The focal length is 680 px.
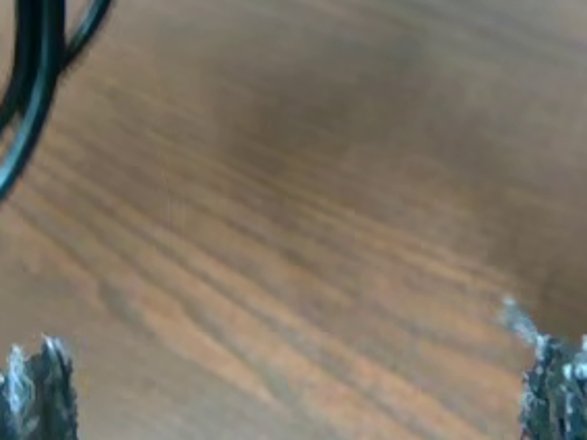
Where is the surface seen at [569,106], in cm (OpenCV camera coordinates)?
(12.7, -5.2, 30.8)

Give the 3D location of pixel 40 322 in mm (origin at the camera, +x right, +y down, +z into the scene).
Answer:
(-118, 47, 315)

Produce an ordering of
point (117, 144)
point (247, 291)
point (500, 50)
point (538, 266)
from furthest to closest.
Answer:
point (117, 144) → point (500, 50) → point (247, 291) → point (538, 266)

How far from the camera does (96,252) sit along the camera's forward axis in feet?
1.064

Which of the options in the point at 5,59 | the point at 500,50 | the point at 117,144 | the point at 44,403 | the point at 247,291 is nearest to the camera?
the point at 44,403

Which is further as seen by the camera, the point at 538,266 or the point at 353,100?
the point at 353,100

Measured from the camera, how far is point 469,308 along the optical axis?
0.279 meters

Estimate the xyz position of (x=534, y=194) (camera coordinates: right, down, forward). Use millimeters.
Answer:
(105, -12, 294)

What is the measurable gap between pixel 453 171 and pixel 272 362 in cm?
11.7

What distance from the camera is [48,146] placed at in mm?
358

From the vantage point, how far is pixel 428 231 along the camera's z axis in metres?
0.297

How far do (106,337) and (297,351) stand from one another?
0.088 m

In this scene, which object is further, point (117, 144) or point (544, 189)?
point (117, 144)

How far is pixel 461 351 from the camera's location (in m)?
0.273

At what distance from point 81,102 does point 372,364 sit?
21.3cm

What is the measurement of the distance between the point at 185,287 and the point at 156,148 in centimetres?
7.9

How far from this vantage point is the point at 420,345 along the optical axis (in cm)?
27.7

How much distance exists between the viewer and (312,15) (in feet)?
1.186

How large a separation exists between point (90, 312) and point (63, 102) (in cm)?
12.7

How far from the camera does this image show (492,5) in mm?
341

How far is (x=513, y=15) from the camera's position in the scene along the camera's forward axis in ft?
1.101

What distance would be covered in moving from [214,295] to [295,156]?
77mm

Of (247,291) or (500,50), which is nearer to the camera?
(247,291)
